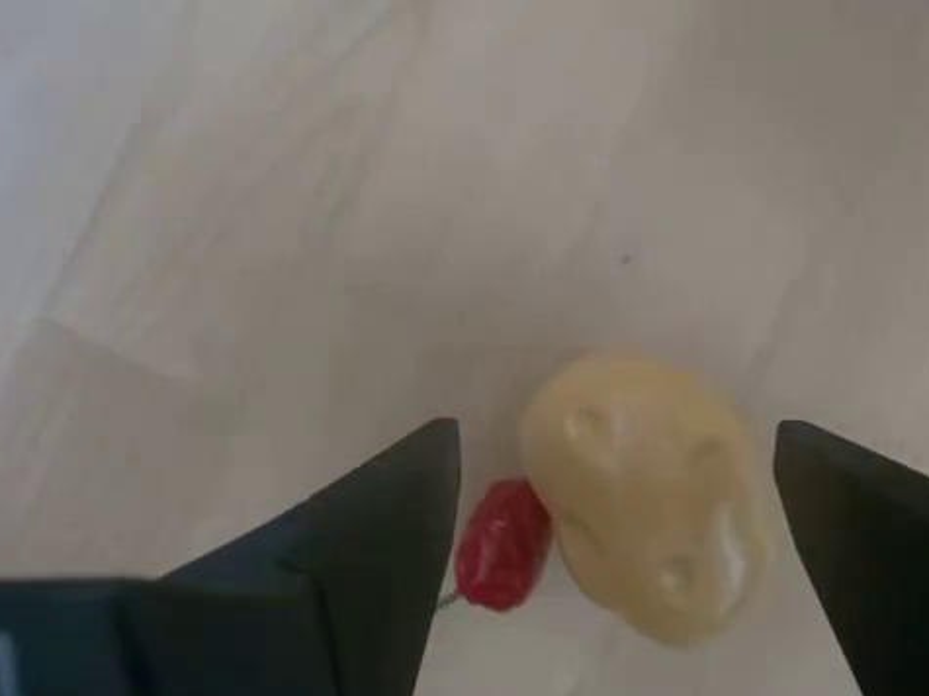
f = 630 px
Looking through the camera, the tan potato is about 4 inches away.
